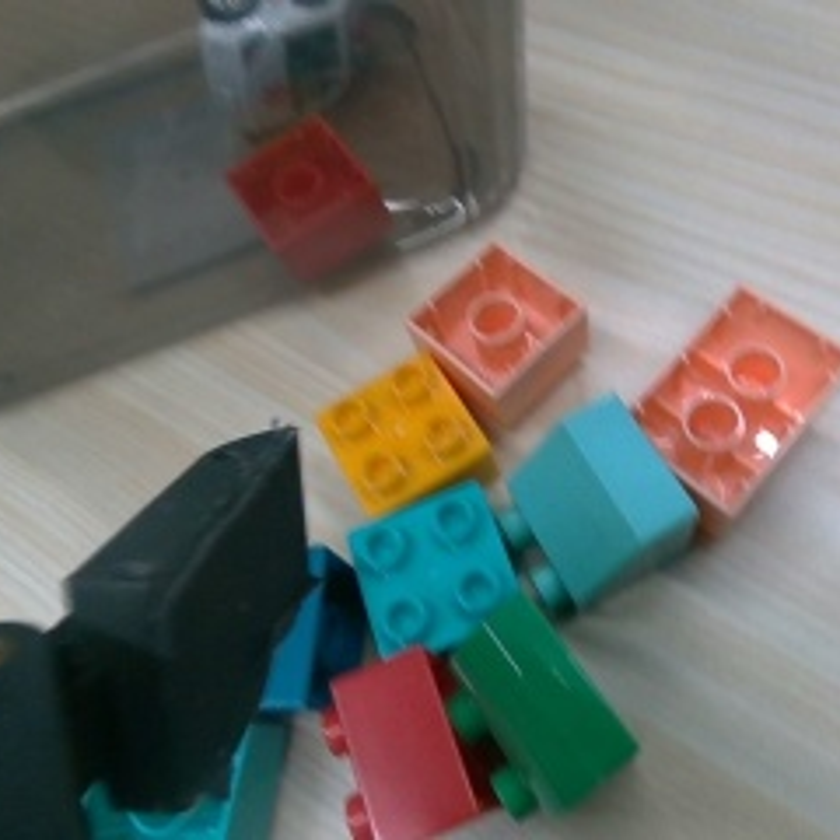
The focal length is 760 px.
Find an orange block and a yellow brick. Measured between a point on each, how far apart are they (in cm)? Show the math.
Orange block: pixel (726, 411), depth ≈ 16.8 cm
Yellow brick: pixel (404, 439), depth ≈ 17.6 cm
Difference in the image plane ≈ 7.2 cm
Depth difference = 17.6 − 16.8 = 0.8 cm
Distance = √(difference in the image plane² + depth difference²) = √(7.2² + 0.8²) = 7.2 cm
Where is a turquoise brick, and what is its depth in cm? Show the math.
Position in the image: (432, 558)
Edges: (370, 601), (503, 548)
Size in the image = √((503 − 370)² + (601 − 548)²) = 143 px
Physical size ≈ 3.0 cm
Depth = focal length × physical size / size in the image = 760 × 3.0 / 143 = 15.9 cm
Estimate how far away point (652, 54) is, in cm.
24.4
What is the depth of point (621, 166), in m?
0.227
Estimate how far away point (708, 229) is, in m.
0.213
